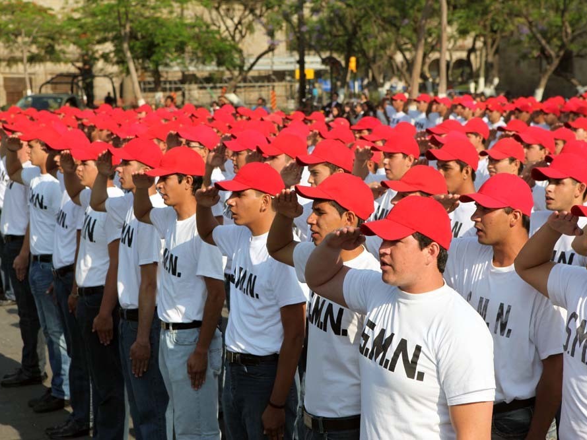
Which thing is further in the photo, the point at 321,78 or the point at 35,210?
the point at 321,78

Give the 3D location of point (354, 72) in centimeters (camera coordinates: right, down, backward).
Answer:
(346, -839, -4986)

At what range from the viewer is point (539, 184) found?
7.76 meters

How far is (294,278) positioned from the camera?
4.69 meters

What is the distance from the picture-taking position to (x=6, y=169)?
9.62 m

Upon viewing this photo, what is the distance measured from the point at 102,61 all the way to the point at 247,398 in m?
55.8

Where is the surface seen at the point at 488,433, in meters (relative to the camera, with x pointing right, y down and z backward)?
(0.72, 0.79, -3.21)

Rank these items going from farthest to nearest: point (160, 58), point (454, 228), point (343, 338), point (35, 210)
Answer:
1. point (160, 58)
2. point (35, 210)
3. point (454, 228)
4. point (343, 338)

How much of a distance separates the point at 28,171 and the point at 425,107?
12672mm

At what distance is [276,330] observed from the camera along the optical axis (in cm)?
476

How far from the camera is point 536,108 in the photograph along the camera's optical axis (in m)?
16.6

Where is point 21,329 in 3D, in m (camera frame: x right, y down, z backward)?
(-2.59, 1.04, -8.36)

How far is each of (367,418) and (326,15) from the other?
142 feet

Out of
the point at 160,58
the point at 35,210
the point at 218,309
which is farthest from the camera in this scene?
the point at 160,58

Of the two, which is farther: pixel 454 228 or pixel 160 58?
pixel 160 58

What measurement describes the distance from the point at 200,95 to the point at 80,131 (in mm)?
42114

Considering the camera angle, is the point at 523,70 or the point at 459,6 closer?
the point at 459,6

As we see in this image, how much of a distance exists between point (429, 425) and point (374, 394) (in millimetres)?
262

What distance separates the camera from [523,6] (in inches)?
1569

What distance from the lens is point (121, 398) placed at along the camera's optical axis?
6488 millimetres

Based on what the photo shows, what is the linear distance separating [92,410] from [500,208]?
389 centimetres

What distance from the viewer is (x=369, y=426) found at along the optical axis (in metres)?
3.50

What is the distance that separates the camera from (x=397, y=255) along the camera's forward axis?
338 cm
